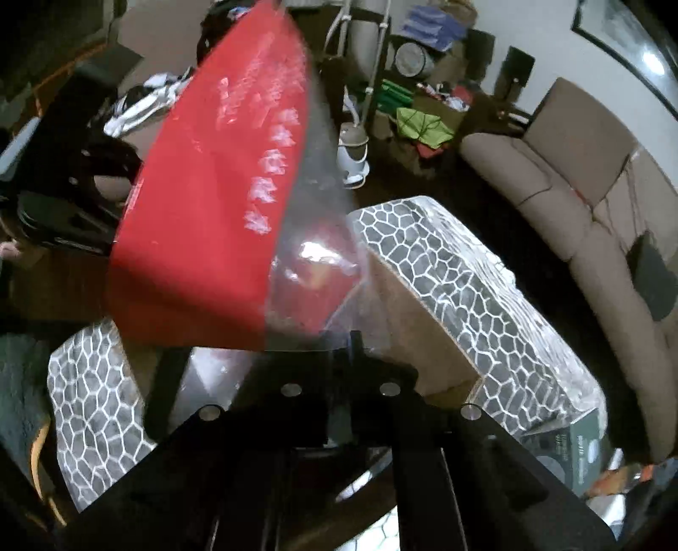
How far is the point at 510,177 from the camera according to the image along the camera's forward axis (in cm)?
72.8

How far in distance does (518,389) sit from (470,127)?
0.988 meters

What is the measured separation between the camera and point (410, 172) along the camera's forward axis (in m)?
1.257

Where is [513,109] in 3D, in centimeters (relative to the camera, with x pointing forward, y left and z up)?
(81.5, -80.5, 75.2)

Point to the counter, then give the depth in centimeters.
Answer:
(466, 271), 37.7 centimeters

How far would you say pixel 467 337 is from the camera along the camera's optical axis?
0.320 m

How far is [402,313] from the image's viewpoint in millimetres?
186

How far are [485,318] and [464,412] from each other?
32.4 centimetres

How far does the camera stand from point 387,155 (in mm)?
1331

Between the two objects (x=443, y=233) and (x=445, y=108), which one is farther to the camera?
(x=445, y=108)

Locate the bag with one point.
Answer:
(212, 204)

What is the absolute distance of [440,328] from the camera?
0.537ft

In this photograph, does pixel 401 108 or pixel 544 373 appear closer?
pixel 544 373

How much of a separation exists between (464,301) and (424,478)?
0.346 meters

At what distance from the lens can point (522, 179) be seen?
70.7cm

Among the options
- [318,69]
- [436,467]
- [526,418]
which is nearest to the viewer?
[436,467]

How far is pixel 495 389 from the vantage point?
11.11 inches

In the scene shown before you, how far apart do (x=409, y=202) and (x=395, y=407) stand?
44.4 cm

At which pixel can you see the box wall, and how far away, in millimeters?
(415,322), 179 millimeters

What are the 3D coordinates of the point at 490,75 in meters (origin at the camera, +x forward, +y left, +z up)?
(1.093, -0.981, 1.271)
